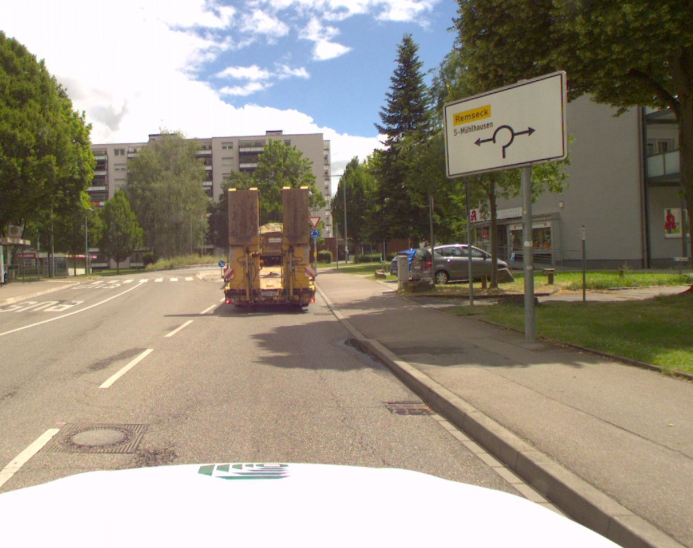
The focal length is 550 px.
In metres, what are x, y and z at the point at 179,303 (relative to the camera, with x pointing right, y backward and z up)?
(-5.66, -17.86, -0.99)

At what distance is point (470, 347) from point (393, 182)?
30.9 metres

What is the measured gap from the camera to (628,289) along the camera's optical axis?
2033cm

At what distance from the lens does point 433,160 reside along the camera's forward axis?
58.7ft

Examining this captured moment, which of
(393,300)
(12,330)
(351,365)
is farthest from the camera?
(393,300)

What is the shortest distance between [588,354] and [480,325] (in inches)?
116

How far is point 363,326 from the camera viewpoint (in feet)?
40.2

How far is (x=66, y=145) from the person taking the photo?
2796cm

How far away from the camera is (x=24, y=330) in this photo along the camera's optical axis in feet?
36.0

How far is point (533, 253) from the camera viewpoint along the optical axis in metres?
32.8

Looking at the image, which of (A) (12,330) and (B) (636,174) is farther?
(B) (636,174)

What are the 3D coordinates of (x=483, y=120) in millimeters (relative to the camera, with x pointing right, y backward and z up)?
(2080, -9453, 2441)

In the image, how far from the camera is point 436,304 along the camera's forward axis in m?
16.0

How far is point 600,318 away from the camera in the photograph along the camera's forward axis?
1147cm

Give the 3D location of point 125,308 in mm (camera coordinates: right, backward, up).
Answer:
(-6733, -15815, -1055)

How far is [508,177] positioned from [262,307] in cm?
805

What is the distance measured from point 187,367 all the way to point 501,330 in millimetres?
5643

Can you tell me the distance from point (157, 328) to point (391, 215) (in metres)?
28.2

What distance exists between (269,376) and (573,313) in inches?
282

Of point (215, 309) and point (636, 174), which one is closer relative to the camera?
point (215, 309)

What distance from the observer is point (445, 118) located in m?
9.96

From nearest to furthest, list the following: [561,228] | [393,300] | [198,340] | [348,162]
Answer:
[198,340]
[393,300]
[561,228]
[348,162]

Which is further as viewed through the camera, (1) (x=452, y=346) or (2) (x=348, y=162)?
(2) (x=348, y=162)
